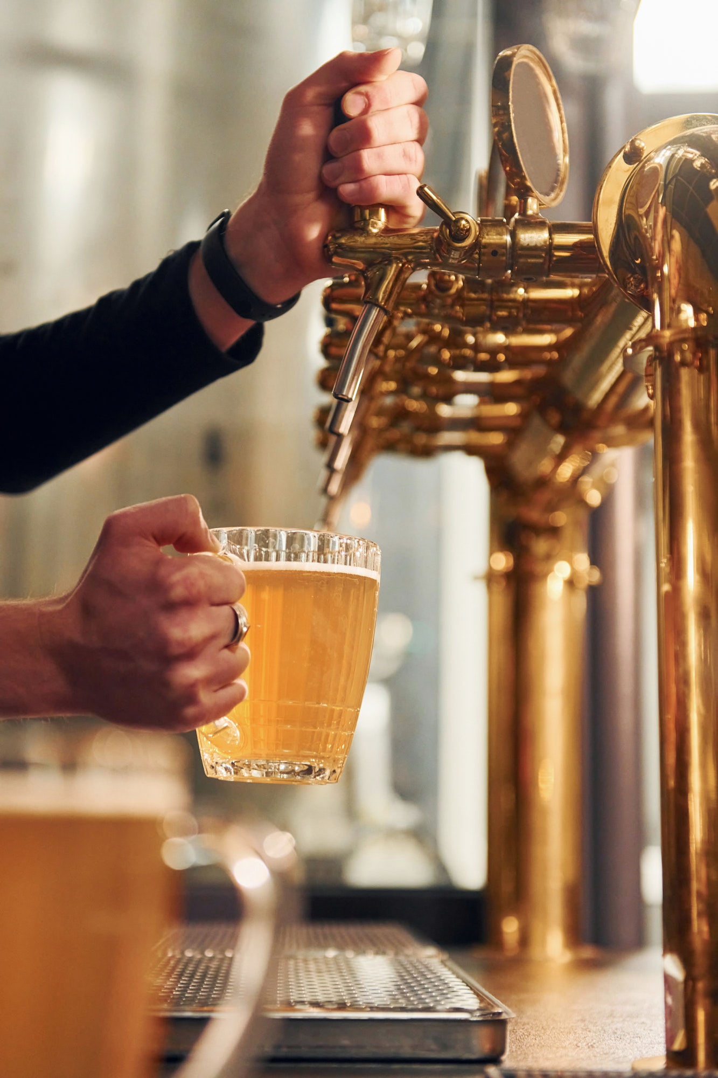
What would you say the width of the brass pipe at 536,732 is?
71mm.
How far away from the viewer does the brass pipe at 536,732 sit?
1385mm.
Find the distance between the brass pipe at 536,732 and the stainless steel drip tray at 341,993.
437mm.
